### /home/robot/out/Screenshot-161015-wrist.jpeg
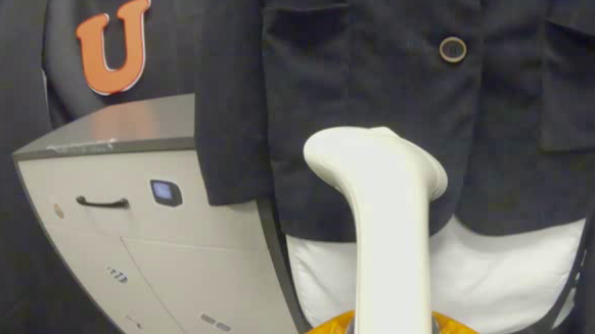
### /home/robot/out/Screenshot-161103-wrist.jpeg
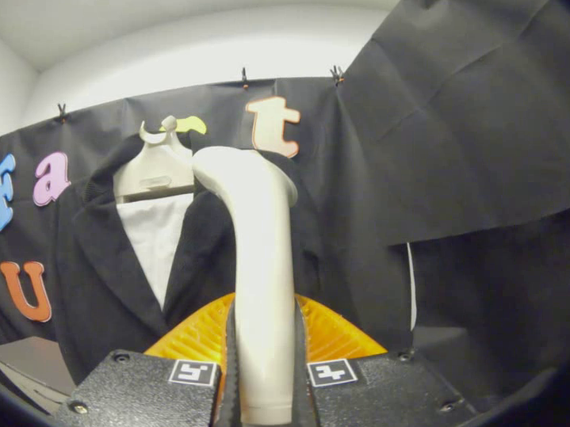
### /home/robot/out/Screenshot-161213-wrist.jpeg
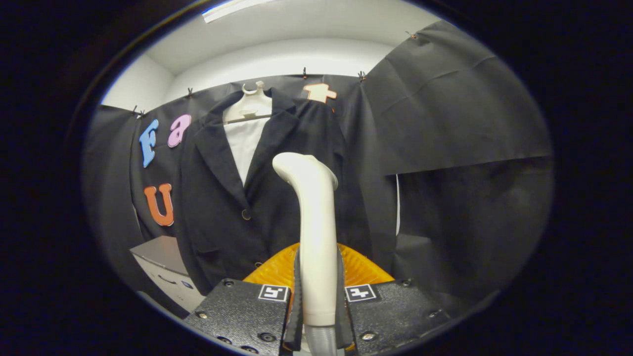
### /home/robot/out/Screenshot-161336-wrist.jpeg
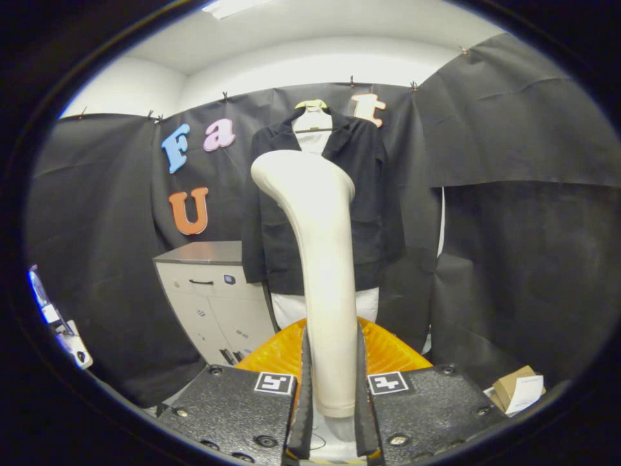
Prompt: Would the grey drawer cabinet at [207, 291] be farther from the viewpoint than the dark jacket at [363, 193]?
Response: yep

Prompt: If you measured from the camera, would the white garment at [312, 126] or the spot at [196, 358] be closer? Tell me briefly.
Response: The white garment at [312, 126] is in front.

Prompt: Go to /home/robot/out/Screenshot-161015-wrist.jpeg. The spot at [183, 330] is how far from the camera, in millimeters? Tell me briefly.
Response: About 546 millimetres.

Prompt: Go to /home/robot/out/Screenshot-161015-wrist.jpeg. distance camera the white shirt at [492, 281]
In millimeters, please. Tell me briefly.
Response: Estimated at 293 millimetres.

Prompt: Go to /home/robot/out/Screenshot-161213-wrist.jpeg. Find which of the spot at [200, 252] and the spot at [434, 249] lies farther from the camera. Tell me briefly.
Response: The spot at [434, 249].

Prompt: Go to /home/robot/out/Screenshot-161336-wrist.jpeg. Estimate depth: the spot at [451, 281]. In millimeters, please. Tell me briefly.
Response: About 904 millimetres from the camera.

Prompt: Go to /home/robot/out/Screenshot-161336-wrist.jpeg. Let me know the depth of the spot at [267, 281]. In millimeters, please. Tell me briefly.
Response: Roughly 651 millimetres from the viewpoint.

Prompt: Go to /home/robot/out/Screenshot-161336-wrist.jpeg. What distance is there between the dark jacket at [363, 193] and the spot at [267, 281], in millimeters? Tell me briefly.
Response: About 433 millimetres.

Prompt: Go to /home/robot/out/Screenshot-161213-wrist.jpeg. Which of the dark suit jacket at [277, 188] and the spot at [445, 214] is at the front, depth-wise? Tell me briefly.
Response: The dark suit jacket at [277, 188] is nearer.

